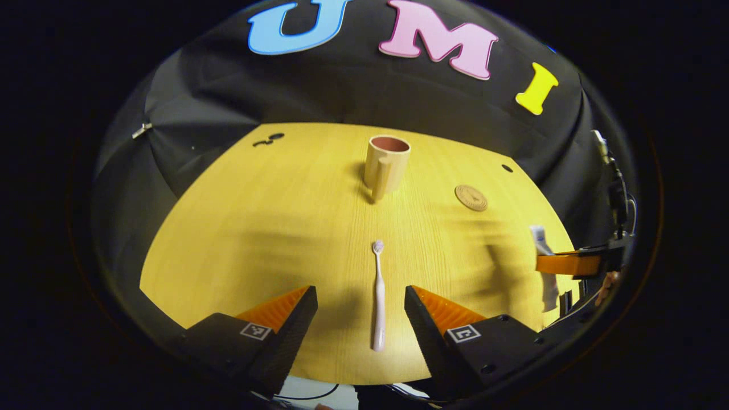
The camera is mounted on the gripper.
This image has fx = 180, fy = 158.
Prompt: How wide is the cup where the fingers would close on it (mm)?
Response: 71 millimetres or so.

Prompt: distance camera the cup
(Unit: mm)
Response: It's 288 millimetres away.

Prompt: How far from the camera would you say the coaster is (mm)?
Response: The camera is 377 millimetres from the coaster.

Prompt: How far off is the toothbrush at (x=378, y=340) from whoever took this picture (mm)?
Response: It's roughly 161 millimetres from the lens.

